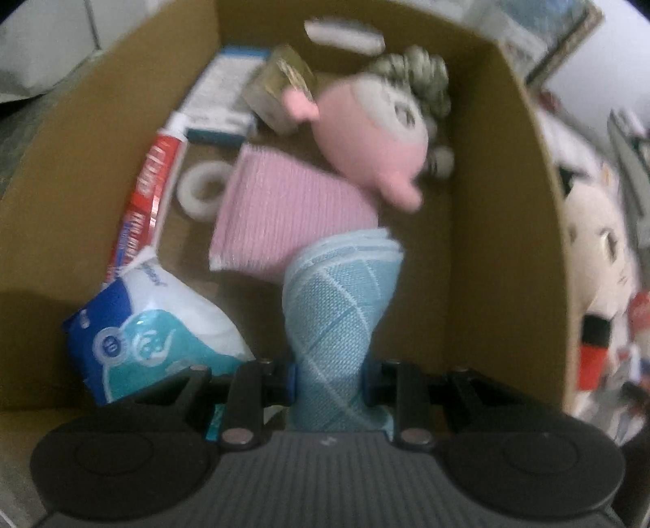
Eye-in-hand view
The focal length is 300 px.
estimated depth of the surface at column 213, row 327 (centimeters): 15.8
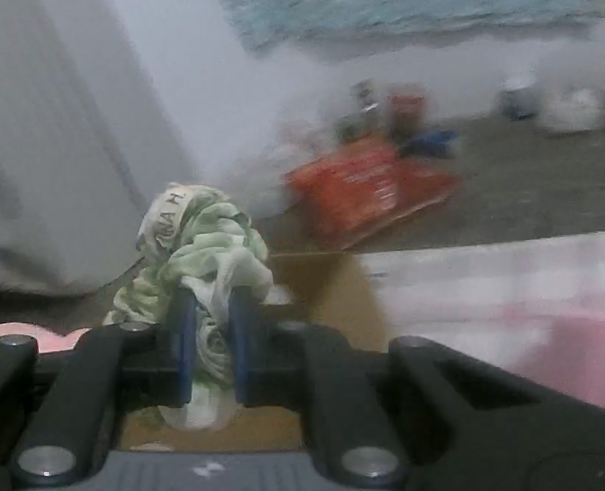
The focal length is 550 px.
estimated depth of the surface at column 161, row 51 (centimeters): 151.4
